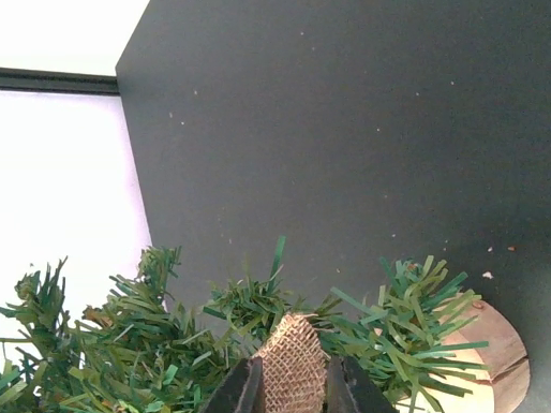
Looking down the gripper's axis, the fingertips are behind the burlap scrap by 10 mm.
